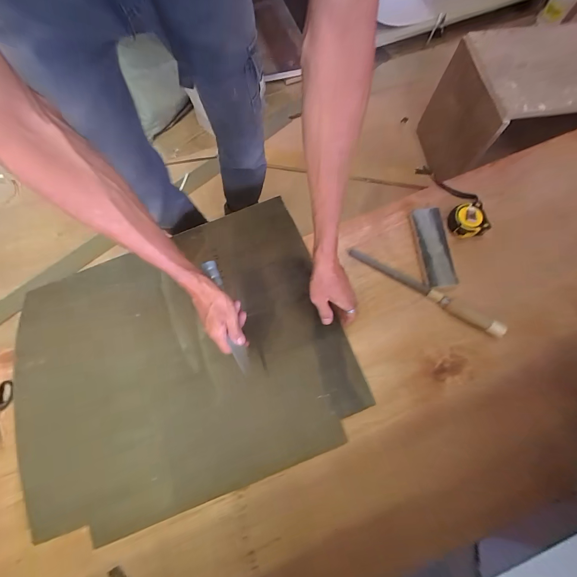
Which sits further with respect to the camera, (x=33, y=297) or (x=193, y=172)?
(x=193, y=172)

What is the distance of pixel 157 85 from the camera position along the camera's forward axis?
1.082m

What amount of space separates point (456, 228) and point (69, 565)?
0.961 meters

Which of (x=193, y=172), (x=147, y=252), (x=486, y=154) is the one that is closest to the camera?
(x=147, y=252)

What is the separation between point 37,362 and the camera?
589 millimetres

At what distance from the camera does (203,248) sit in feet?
2.208

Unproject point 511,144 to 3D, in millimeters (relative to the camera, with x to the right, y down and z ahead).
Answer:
(543, -352, 707)

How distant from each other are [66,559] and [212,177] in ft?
3.606

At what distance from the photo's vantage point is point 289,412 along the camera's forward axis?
0.537 m

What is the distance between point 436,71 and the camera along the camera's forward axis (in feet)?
3.996

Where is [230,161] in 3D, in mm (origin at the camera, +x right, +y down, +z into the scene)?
(-139, -308, 701)

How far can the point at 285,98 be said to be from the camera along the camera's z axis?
1.300 metres

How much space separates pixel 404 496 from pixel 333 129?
0.567m

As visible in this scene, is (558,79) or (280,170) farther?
(280,170)

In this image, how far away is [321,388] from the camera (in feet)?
1.785

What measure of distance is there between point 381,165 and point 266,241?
897 millimetres

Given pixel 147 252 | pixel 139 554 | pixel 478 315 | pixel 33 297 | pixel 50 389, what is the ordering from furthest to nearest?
pixel 478 315, pixel 33 297, pixel 50 389, pixel 139 554, pixel 147 252

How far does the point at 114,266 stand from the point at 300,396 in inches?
20.15

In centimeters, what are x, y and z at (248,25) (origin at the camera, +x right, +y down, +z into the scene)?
(-6.4, -41.9, 46.3)

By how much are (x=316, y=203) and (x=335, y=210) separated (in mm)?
29

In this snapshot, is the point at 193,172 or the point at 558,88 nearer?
the point at 558,88

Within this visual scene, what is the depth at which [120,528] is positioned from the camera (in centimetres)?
50.2

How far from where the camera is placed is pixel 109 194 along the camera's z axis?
0.323 metres
